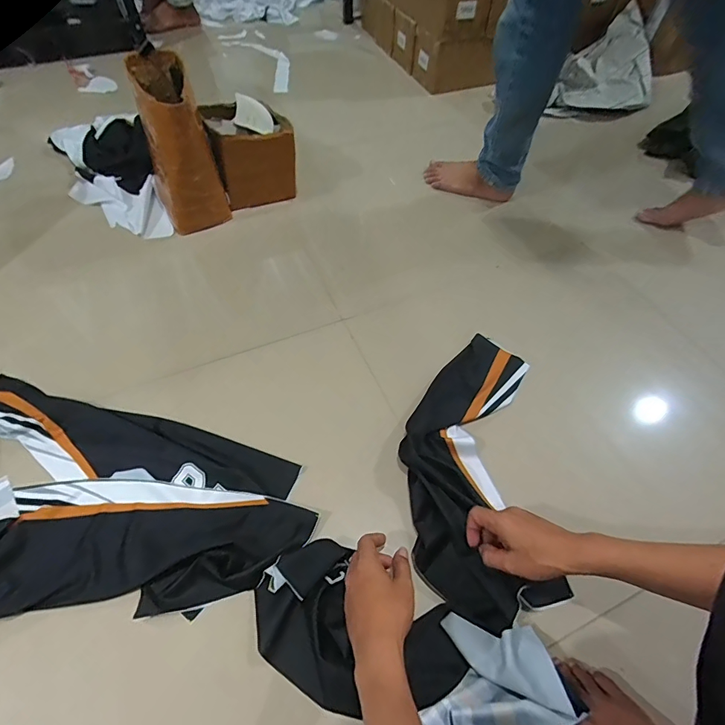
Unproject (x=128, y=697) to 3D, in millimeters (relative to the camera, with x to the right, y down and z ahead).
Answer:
(-278, 398, 505)

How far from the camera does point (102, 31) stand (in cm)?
135.5

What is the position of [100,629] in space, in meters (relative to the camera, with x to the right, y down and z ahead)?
(-0.330, 0.336, 0.536)

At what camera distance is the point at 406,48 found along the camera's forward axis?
1.25 metres

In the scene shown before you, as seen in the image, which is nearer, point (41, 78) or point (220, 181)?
point (220, 181)

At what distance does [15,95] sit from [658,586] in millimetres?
1838

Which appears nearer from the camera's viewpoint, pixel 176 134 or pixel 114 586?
pixel 114 586

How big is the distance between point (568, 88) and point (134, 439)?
143.7cm

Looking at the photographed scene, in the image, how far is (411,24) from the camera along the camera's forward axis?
46.28 inches

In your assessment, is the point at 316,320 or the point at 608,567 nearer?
the point at 608,567

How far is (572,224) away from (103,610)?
45.39 inches

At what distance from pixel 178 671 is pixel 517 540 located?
1.460 ft

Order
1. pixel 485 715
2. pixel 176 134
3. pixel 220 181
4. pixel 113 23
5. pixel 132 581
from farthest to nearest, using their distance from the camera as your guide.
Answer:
1. pixel 113 23
2. pixel 220 181
3. pixel 176 134
4. pixel 132 581
5. pixel 485 715

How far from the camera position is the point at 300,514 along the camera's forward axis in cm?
61.3

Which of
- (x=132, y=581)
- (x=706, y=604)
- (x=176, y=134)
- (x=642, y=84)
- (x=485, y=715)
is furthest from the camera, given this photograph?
(x=642, y=84)

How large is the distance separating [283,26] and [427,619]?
5.755 feet

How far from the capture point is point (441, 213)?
1.10 metres

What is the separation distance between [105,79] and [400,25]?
2.940 feet

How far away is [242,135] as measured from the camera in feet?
2.88

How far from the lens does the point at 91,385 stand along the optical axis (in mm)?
720

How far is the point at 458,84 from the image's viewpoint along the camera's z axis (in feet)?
4.01

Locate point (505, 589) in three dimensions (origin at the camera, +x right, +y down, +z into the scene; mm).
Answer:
(185, 293, 549)

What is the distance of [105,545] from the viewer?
23.40 inches
